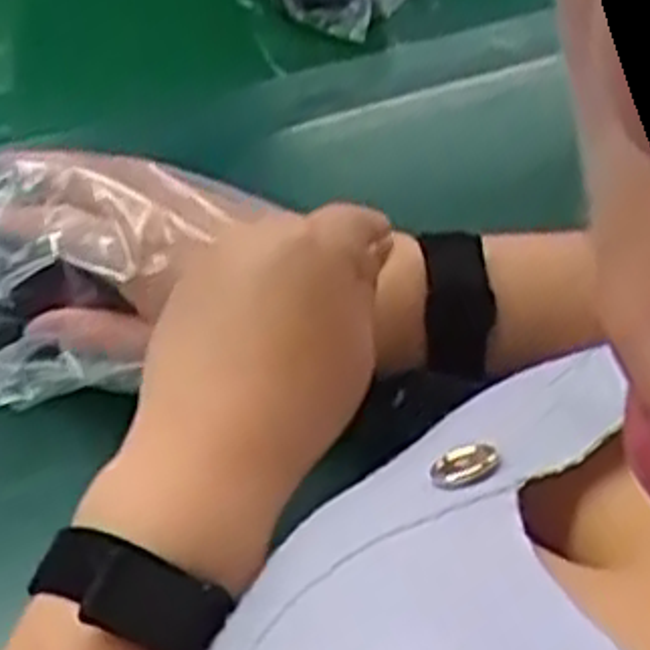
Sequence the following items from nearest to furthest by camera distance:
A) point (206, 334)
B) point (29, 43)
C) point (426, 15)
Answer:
point (206, 334) < point (426, 15) < point (29, 43)

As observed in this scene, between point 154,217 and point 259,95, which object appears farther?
point 259,95

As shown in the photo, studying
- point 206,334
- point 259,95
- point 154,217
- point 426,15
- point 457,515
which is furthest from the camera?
point 426,15

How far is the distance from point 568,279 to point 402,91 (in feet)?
0.83

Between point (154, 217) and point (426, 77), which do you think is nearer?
point (154, 217)

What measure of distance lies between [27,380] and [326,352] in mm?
137

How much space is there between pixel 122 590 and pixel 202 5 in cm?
93.2

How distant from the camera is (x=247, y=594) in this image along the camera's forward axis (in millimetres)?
314

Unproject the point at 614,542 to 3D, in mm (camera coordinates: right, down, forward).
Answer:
(70, 53, 290)

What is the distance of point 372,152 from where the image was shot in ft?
2.40

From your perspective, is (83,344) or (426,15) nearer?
(83,344)

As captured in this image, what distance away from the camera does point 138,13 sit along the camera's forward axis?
1.07m

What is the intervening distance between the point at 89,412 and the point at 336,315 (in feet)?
0.44

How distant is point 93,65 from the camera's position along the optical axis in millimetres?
1036

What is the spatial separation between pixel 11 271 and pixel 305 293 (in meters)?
0.15

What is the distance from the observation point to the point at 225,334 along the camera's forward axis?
0.34 m

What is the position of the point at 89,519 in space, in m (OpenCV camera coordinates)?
(-0.066, 0.055, 0.328)

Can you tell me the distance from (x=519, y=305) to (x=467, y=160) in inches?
14.18

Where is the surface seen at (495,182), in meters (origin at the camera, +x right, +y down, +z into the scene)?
(0.117, -0.097, 0.832)

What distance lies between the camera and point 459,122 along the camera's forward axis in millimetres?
784

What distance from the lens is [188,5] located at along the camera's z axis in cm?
113.7

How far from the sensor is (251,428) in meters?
0.34

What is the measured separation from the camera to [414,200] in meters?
0.78
